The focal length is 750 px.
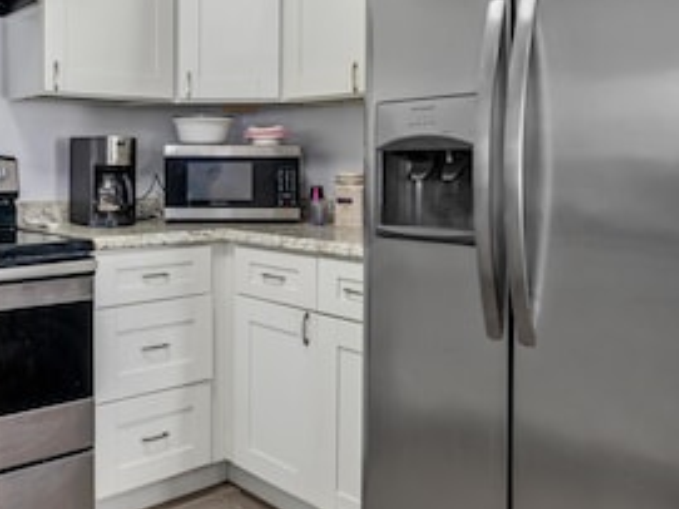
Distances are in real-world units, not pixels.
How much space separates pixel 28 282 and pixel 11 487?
1.92 feet

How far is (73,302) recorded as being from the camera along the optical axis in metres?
2.21

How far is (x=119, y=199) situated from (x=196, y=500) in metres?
1.10

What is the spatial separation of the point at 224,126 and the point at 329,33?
58 cm

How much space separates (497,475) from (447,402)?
0.17 m

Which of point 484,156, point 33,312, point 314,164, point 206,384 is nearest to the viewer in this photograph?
point 484,156

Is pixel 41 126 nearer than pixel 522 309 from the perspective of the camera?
No

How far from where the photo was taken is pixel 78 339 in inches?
88.1

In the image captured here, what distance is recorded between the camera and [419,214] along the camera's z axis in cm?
190

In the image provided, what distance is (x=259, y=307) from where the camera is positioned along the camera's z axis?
254cm

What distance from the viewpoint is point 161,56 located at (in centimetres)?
276

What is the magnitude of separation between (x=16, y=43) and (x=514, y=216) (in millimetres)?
1921

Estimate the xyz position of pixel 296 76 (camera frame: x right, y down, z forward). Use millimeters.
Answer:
(-166, -674, 2800)

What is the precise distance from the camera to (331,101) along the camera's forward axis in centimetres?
296

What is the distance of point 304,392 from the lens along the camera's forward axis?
2446mm

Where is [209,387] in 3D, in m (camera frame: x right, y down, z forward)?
(-0.47, 0.46, 2.68)

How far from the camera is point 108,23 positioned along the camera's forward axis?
2569 mm

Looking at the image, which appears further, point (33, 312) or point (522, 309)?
point (33, 312)

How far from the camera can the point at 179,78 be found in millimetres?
2803

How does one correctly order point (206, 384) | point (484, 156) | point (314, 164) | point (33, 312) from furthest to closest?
point (314, 164)
point (206, 384)
point (33, 312)
point (484, 156)

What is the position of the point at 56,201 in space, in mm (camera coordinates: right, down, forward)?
(-1110, -201, 2793)

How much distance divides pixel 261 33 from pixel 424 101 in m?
1.27

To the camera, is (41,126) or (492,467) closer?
(492,467)
